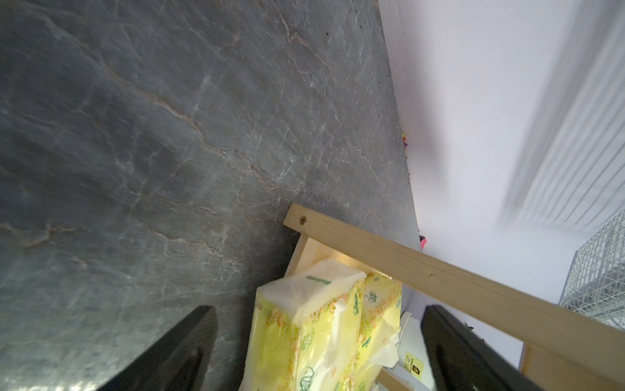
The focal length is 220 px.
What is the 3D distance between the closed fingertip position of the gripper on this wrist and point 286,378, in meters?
0.063

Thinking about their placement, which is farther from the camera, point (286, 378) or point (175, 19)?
point (286, 378)

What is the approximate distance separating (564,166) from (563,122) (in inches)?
3.20

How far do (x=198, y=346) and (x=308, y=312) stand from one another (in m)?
0.060

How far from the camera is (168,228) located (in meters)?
0.118

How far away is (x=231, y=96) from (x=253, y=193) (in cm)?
6.0

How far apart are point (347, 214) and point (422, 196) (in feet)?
1.091

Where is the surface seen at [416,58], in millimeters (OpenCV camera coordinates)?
(127, -157, 274)

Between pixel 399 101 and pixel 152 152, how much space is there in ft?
1.079

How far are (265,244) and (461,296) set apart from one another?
13.0 centimetres

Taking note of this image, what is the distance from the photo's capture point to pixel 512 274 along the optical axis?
64.3cm

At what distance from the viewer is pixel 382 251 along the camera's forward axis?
13.7cm

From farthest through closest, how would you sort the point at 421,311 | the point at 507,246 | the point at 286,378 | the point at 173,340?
the point at 421,311, the point at 507,246, the point at 286,378, the point at 173,340

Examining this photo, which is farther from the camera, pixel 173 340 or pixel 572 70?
pixel 572 70

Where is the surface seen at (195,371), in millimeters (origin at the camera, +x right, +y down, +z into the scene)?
(-48, 67, 87)

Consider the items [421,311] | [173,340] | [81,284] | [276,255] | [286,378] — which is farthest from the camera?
[421,311]

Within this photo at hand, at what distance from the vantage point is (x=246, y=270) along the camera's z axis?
166mm

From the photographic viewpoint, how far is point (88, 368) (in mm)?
104

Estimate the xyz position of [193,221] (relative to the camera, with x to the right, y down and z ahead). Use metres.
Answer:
(-0.071, 0.016, 0.128)

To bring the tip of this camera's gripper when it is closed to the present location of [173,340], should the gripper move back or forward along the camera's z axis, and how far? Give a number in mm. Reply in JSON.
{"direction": "back", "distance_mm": 19}

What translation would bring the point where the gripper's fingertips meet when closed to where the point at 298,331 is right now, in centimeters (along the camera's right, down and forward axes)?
(-0.9, 2.3, 2.8)

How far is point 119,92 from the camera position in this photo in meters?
0.093

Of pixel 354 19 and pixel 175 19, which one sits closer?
pixel 175 19

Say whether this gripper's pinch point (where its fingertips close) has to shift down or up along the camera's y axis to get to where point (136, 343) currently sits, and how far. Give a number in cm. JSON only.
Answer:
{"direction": "down", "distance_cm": 2.6}

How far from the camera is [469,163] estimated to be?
0.378 meters

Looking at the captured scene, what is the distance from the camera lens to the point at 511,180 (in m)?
0.370

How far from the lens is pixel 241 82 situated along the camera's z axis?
0.434 feet
